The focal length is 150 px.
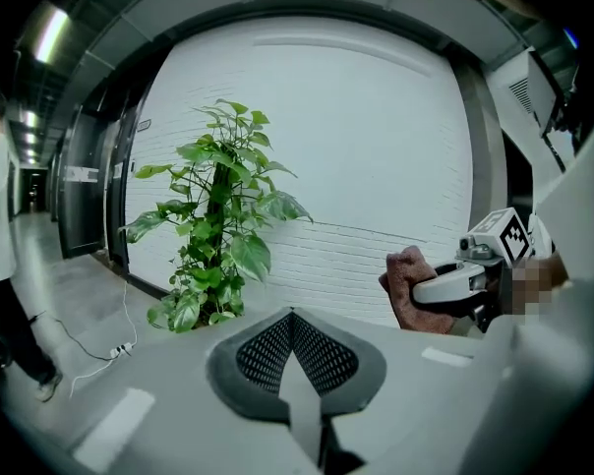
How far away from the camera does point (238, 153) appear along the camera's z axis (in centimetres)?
47.7

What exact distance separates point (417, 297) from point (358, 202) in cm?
90.3

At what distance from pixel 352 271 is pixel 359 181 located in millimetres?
645

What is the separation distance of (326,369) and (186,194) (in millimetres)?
706

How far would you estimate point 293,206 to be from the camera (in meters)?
0.538

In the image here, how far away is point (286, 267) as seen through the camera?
1.076 meters

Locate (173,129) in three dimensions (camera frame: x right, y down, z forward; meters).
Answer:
(-1.121, -0.996, 0.924)

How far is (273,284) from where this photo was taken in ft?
3.642

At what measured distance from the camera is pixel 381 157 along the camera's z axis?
34.96 inches

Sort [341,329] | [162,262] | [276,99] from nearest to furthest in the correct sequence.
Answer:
[341,329], [276,99], [162,262]

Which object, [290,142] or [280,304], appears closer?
[290,142]

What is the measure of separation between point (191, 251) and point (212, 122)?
1055 millimetres

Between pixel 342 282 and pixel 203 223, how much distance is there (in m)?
0.983

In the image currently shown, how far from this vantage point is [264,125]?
0.897 metres

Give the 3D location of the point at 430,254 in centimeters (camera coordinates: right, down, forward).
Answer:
(108.8, 13.7, 98.2)

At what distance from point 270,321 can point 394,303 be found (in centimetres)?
17.1

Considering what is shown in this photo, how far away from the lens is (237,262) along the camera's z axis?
511 mm

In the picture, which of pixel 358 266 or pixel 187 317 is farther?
pixel 358 266

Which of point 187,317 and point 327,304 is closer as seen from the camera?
point 187,317

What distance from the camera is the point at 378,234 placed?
3.241ft

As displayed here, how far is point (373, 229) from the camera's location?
984mm

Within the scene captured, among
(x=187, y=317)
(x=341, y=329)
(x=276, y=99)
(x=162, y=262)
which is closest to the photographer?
(x=341, y=329)

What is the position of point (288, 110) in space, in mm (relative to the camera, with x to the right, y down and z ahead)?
(-53, -908, 867)
